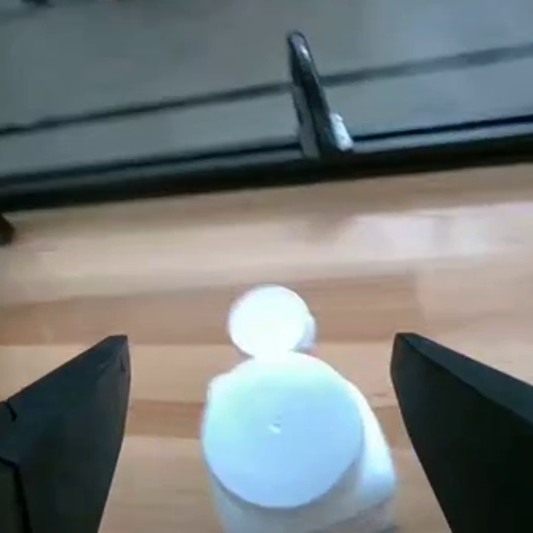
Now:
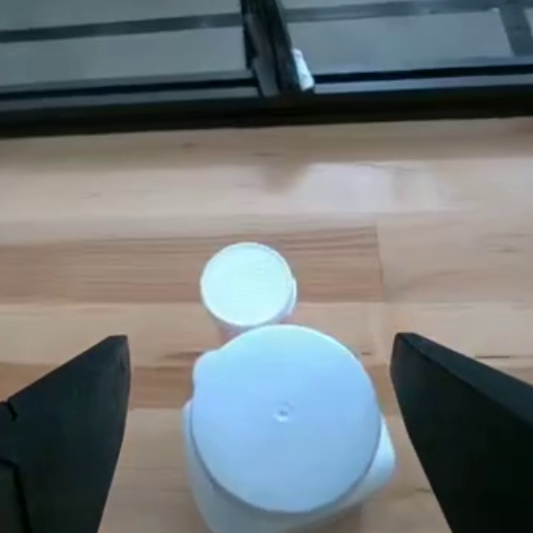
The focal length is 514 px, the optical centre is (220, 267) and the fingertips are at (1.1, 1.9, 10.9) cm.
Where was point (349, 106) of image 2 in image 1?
[392, 161]
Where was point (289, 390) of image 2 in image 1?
[282, 405]
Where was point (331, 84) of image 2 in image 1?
[372, 143]
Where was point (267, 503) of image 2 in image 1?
[260, 500]
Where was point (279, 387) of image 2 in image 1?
[274, 403]
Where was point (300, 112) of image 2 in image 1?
[347, 169]
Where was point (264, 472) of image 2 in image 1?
[257, 473]
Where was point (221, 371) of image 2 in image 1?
[228, 390]
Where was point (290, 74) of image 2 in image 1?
[328, 137]
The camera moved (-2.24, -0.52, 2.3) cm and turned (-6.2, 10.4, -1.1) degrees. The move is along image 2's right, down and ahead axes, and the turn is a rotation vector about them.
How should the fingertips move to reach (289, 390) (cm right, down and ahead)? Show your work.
Same point in image 1: (282, 405)
Lens distortion: small
Corrected for the turn = (282, 405) rotated by (6.2, -10.4, 1.1) degrees = (186, 346)
Parallax in x = 186 - 289 = -103 px
Pixels from centre = 186 - 220 = -34 px
Depth = (focal length × move right - pixels from centre × move ahead) / parallax = (514 × (-2.24) - (-34) × 2.3) / (-103) = (-1151.36 - (-78.2)) / (-103) = -1073.16 / (-103) = 10.4 cm
Right of the camera = (x - centre x) × depth / focal length = (289 - 220) × 10.4 / 514 = 1.4 cm
Down from the camera = (y - centre y) × depth / focal length = (390 - 267) × 10.4 / 514 = 2.5 cm
From the fingertips = (right, down, depth) - fingertips = (1.4, 2.5, 10.4) - (1.1, 1.9, 10.9) = (0.3, 0.6, -0.5) cm
Between the fingers? yes
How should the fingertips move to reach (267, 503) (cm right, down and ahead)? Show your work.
Same point in image 1: (260, 500)
Lens distortion: small
Corrected for the turn = (260, 500) rotated by (6.2, -10.4, 1.1) degrees = (163, 436)
Parallax in x = 163 - 267 = -104 px
Pixels from centre = 163 - 220 = -57 px
Depth = (focal length × move right - pixels from centre × move ahead) / parallax = (514 × (-2.24) - (-57) × 2.3) / (-104) = (-1151.36 - (-131.1)) / (-104) = -1020.26 / (-104) = 9.8 cm
Right of the camera = (x - centre x) × depth / focal length = (267 - 220) × 9.8 / 514 = 0.9 cm
Down from the camera = (y - centre y) × depth / focal length = (503 - 267) × 9.8 / 514 = 4.5 cm
From the fingertips = (right, down, depth) - fingertips = (0.9, 4.5, 9.8) - (1.1, 1.9, 10.9) = (-0.2, 2.6, -1.1) cm
Between the fingers? no
